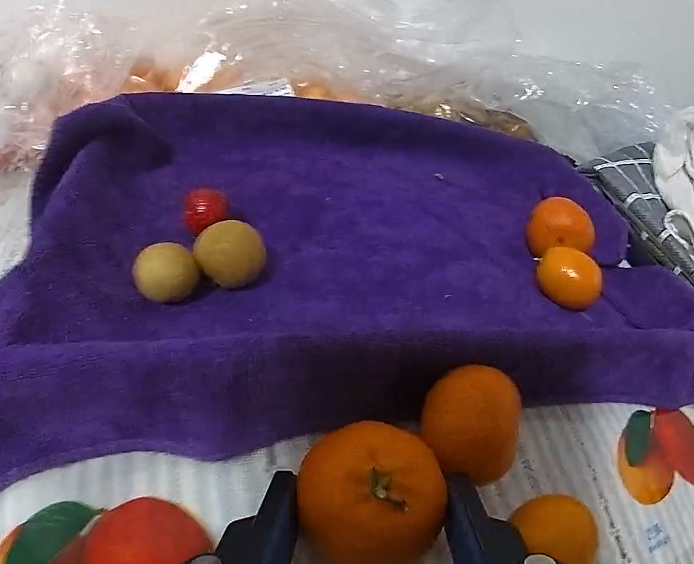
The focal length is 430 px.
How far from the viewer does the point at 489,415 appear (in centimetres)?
11.7

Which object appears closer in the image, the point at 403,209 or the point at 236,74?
the point at 403,209

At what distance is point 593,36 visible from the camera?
0.379 m

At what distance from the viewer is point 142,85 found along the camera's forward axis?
25.1 cm

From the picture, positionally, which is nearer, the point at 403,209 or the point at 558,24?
the point at 403,209

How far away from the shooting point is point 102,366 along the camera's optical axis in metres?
0.102

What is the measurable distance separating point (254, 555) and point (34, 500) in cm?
8.6

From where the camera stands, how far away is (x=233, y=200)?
22.2 centimetres

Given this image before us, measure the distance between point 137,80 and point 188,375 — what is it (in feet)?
0.794

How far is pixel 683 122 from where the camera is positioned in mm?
333

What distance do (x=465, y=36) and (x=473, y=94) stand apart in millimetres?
54

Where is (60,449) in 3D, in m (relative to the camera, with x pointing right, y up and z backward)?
(-0.092, -0.047, -0.108)

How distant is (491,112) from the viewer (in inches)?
13.28

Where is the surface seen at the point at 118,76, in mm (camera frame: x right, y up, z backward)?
(-153, 148, -241)

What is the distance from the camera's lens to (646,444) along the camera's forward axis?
159 millimetres

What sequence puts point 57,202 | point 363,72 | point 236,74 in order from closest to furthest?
point 57,202 → point 236,74 → point 363,72

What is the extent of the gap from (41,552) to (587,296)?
0.843 ft

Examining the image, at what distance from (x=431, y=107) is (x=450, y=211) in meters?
0.120

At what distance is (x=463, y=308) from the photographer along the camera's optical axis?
193 millimetres

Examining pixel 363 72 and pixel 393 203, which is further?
pixel 363 72

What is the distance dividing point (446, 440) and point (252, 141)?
0.224m

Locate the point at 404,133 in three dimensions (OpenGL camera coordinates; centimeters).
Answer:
(3.9, 10.7, -29.3)

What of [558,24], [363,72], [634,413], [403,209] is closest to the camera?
[634,413]
